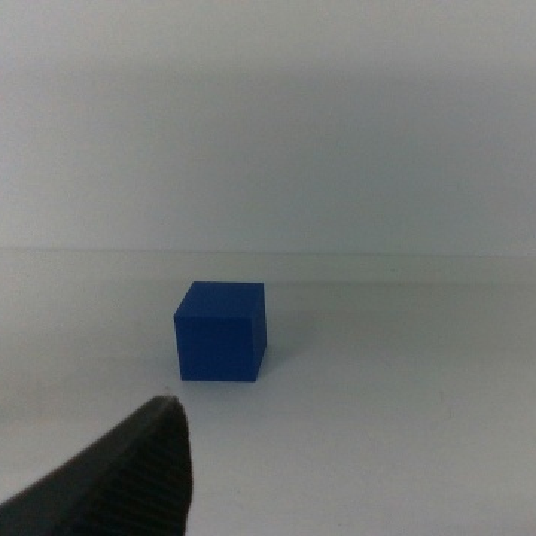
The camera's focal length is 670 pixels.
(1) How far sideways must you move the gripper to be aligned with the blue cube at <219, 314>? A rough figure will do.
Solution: 0.10 meters to the left.
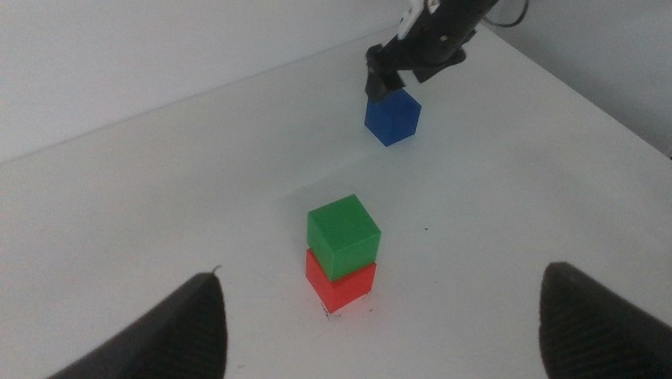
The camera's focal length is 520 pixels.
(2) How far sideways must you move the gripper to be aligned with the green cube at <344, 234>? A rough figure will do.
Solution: 0.02 meters to the left.
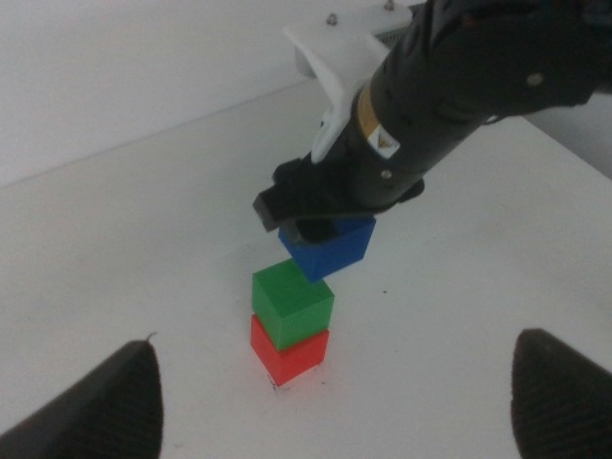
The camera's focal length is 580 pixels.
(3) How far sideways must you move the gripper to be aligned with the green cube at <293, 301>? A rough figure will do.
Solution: 0.02 meters to the left.
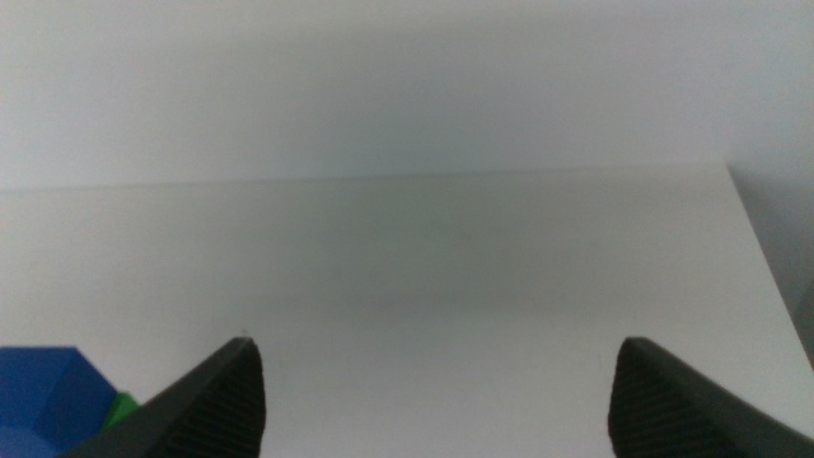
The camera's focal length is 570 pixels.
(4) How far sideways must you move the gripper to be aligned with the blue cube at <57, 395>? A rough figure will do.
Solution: 0.20 meters to the left.
